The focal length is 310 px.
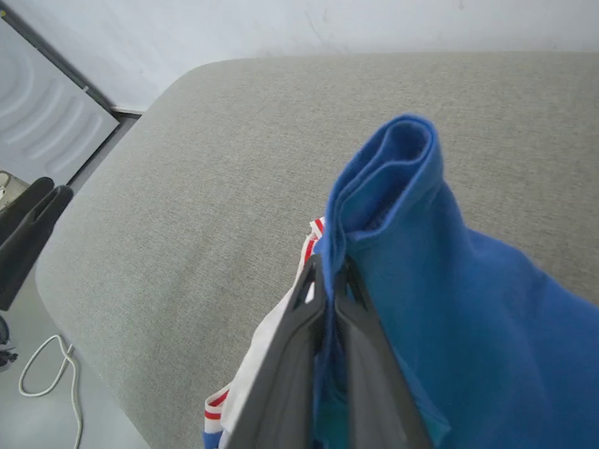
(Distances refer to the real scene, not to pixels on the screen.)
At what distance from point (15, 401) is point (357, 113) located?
1.50 metres

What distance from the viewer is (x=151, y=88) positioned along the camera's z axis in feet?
4.15

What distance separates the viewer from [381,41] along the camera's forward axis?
1.691 ft

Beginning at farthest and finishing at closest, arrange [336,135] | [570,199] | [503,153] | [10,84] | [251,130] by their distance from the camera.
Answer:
1. [10,84]
2. [251,130]
3. [336,135]
4. [503,153]
5. [570,199]

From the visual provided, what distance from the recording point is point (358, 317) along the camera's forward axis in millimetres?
73

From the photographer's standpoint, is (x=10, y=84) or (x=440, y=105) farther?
(x=10, y=84)

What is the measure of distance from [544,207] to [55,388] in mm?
1379

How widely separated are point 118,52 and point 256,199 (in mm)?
1212

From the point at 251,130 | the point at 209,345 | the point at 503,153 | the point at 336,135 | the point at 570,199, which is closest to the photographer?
the point at 570,199

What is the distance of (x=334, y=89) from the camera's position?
13.36 inches

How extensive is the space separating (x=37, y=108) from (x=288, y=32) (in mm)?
1302

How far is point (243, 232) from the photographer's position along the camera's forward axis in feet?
0.91

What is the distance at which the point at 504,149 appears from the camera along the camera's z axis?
0.21 m

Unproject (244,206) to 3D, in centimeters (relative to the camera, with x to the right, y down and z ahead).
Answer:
(-5.1, -1.7, 29.2)

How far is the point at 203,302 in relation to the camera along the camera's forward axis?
0.882 ft

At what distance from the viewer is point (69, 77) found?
1430 mm

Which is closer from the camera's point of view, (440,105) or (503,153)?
(503,153)

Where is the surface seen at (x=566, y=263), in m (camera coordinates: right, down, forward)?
(0.153, 0.023, 0.159)

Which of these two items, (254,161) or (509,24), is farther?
(509,24)

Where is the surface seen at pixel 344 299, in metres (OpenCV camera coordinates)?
(0.012, 0.020, 0.080)

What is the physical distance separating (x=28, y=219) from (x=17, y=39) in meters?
1.56

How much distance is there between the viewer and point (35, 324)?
3.701ft

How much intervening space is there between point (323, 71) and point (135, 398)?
38.8cm
